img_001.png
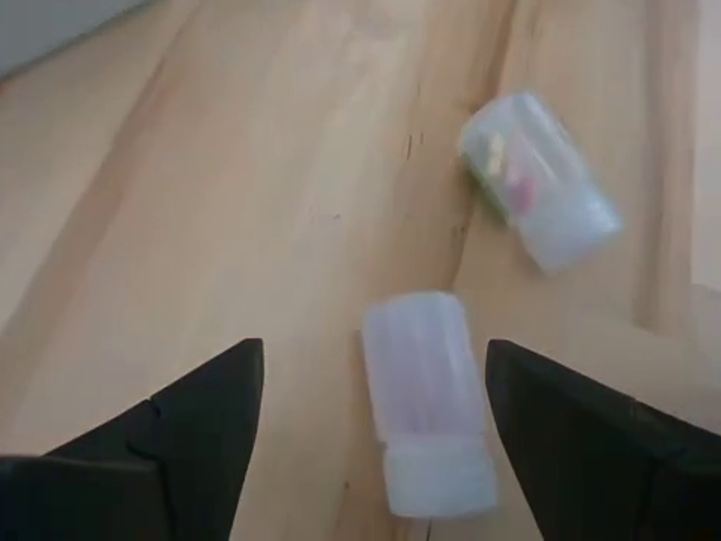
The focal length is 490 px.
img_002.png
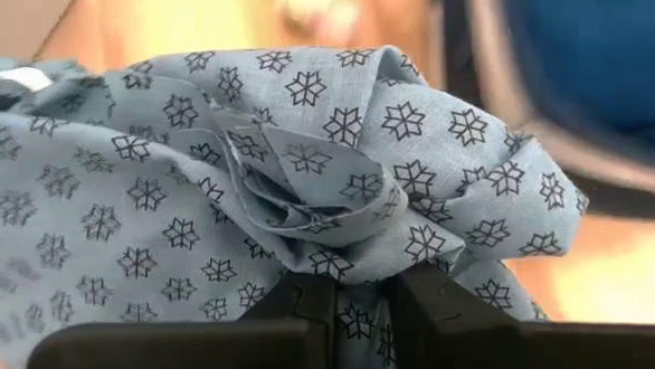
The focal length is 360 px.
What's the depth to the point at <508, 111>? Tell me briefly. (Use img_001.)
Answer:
17.5 cm.
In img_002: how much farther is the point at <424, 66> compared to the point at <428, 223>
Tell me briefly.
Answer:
Something like 22.3 cm.
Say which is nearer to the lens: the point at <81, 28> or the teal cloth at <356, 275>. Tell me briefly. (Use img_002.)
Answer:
the teal cloth at <356, 275>
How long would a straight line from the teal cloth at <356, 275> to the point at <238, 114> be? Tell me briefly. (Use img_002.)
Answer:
About 5.0 cm, straight-line.
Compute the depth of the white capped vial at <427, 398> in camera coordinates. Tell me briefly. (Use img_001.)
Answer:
13.9 cm, roughly.
